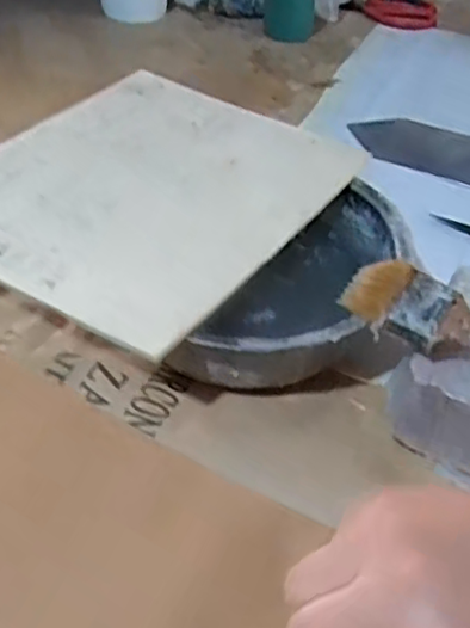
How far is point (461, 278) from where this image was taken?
0.550 meters

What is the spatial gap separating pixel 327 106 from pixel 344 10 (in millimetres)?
278

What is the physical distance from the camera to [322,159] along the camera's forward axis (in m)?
0.604

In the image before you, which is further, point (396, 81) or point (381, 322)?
point (396, 81)

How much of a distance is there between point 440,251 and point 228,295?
0.863ft

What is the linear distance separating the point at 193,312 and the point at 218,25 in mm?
664

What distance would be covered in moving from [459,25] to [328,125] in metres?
0.475

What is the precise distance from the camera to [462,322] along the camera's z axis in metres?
0.450

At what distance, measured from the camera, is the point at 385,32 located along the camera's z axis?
1.009 metres

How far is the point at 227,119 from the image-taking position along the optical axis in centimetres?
64.5

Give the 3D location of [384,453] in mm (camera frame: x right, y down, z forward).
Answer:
(94, 87, 488)

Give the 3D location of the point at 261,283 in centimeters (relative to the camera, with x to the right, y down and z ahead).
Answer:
(1.8, -2.0, 51.0)

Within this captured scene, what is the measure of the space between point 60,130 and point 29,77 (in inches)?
12.67

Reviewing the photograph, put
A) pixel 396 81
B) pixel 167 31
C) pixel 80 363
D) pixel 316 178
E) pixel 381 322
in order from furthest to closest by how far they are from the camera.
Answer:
pixel 167 31, pixel 396 81, pixel 316 178, pixel 80 363, pixel 381 322

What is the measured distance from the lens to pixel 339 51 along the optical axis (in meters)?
0.999

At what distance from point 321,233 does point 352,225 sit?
0.031 meters

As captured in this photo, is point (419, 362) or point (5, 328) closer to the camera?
point (419, 362)

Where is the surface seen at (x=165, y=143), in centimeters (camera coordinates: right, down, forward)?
(-5.5, -13.5, 61.2)

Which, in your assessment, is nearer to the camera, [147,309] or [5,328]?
[147,309]

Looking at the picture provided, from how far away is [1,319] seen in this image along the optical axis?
557mm

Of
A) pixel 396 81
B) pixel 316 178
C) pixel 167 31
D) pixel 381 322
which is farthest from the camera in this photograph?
pixel 167 31

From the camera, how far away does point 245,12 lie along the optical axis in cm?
103.1

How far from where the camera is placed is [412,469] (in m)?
0.482
